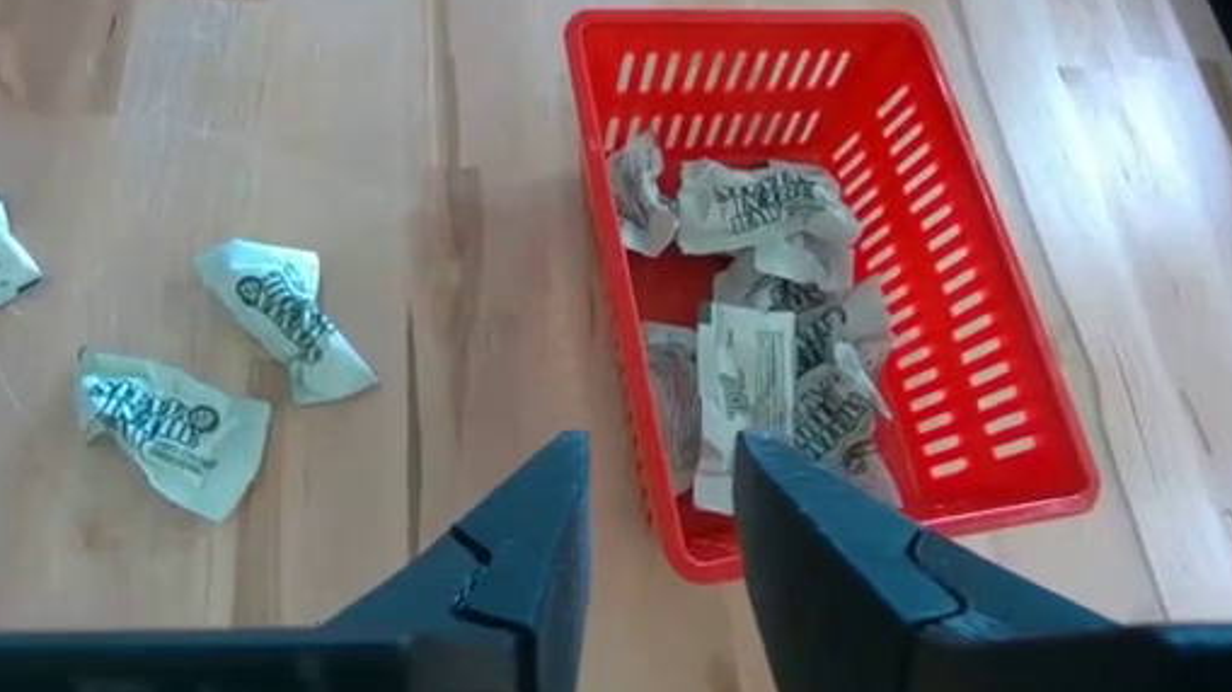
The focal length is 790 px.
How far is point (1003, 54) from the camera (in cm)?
32.3
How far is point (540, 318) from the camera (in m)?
0.242
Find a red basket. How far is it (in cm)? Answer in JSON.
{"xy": [751, 85], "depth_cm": 24.7}
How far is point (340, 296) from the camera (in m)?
0.232
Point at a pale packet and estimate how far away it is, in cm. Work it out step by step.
Pixel: (187, 429)
Edge pixels: (76, 399), (257, 469)
Size in the image = sqrt((257 - 76)^2 + (469 - 399)^2) = 194 px
Real size: about 4.7 cm
Depth = focal length * real size / size in the image = 790 * 4.7 / 194 = 19.1 cm
